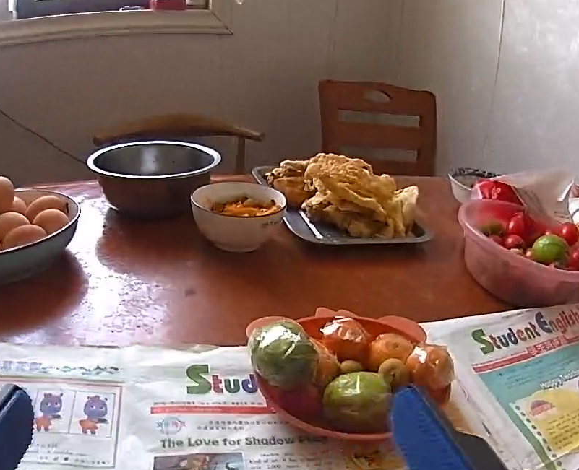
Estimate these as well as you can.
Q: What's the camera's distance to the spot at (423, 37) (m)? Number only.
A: 1.364
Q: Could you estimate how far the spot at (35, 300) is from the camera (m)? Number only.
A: 0.388
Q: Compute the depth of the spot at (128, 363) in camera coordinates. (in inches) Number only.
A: 12.9
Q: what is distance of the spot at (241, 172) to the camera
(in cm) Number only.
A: 139.9
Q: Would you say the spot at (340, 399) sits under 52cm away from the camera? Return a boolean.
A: true
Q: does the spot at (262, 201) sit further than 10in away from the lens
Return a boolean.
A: true
